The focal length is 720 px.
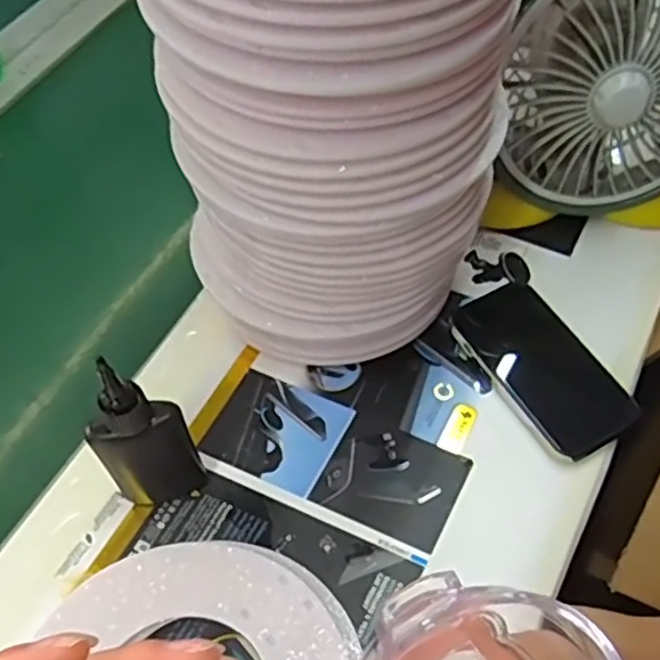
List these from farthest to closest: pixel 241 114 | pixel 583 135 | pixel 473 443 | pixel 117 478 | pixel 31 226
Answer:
1. pixel 31 226
2. pixel 583 135
3. pixel 473 443
4. pixel 117 478
5. pixel 241 114

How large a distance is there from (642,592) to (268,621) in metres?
0.264

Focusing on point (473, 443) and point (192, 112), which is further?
point (473, 443)

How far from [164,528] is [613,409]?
330 mm

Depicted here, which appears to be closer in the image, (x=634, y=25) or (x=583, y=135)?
(x=634, y=25)

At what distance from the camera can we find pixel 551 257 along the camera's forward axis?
612mm

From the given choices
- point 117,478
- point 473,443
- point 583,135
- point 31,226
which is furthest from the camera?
point 31,226

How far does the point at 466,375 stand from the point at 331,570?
185mm

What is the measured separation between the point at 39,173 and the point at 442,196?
451 mm

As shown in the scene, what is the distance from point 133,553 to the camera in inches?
17.84

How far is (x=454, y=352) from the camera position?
55.4cm

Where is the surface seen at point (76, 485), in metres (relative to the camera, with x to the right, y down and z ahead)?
(-0.176, 0.111, 0.505)

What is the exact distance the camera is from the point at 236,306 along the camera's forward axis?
0.527m

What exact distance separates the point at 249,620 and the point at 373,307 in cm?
22.0

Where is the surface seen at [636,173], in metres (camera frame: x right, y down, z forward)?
(0.248, -0.122, 0.594)

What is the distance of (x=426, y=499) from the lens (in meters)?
0.480

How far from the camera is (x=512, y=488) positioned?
1.570ft

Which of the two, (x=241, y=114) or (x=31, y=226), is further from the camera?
(x=31, y=226)

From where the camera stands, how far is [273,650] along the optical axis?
40.4cm

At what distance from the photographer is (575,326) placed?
0.549m

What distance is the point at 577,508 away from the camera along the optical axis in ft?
1.518

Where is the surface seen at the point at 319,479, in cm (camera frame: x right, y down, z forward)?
(-0.7, 10.6, 49.5)

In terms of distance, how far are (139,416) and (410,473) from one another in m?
0.190
